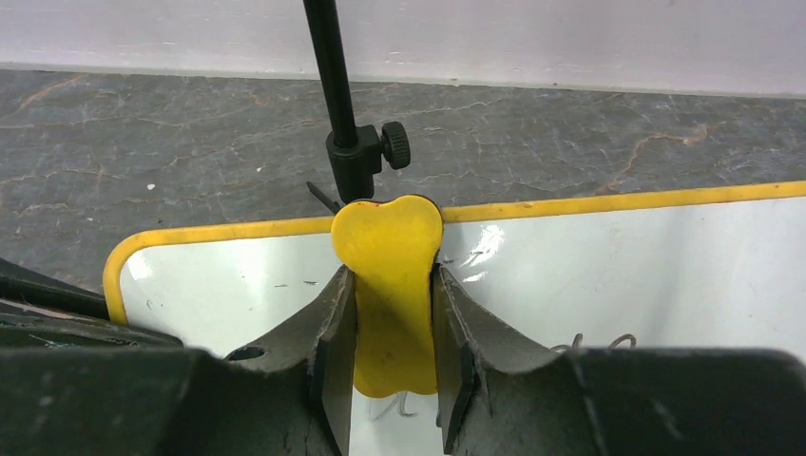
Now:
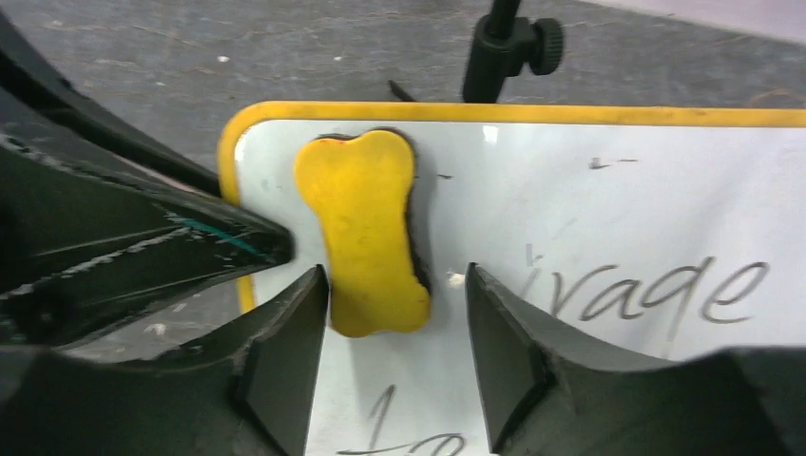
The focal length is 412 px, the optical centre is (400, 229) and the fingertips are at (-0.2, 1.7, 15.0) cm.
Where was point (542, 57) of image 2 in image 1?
[391, 155]
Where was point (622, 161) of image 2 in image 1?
[469, 253]
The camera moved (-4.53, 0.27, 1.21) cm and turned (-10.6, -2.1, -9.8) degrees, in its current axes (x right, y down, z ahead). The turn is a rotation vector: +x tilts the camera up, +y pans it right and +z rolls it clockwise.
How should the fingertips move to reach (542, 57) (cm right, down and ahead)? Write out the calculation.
Match in image 1: (391, 155)
Lens distortion: small
With the camera's turn undone = (391, 155) rotated by (10.6, 2.1, 9.8) degrees = (426, 74)
Parallax in x = 426 − 542 = -116 px
Pixels from centre = 426 − 400 = 26 px
Depth = (focal length × move right − pixels from centre × move ahead) ÷ parallax = (412 × (-4.53) − 26 × 1.21) ÷ (-116) = (-1866.36 − 31.46) ÷ (-116) = -1897.82 ÷ (-116) = 16.4 cm
Right of the camera = (x − centre x) × depth ÷ focal length = (542 − 400) × 16.4 ÷ 412 = 5.7 cm
Down from the camera = (y − centre y) × depth ÷ focal length = (57 − 229) × 16.4 ÷ 412 = -6.8 cm
Offset = (right, down, depth) − fingertips = (5.7, -6.8, 16.4) − (-0.2, 1.7, 15.0) = (5.9, -8.5, 1.4) cm
Between the fingers? no
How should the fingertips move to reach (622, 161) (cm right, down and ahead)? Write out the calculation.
Match in image 1: (469, 253)
Lens distortion: small
With the camera's turn undone = (469, 253) rotated by (10.6, 2.1, 9.8) degrees = (486, 190)
Parallax in x = 486 − 622 = -136 px
Pixels from centre = 486 − 400 = 86 px
Depth = (focal length × move right − pixels from centre × move ahead) ÷ parallax = (412 × (-4.53) − 86 × 1.21) ÷ (-136) = (-1866.36 − 104.06) ÷ (-136) = -1970.42 ÷ (-136) = 14.5 cm
Right of the camera = (x − centre x) × depth ÷ focal length = (622 − 400) × 14.5 ÷ 412 = 7.8 cm
Down from the camera = (y − centre y) × depth ÷ focal length = (161 − 229) × 14.5 ÷ 412 = -2.4 cm
Offset = (right, down, depth) − fingertips = (7.8, -2.4, 14.5) − (-0.2, 1.7, 15.0) = (8.0, -4.1, -0.5) cm
Between the fingers? no
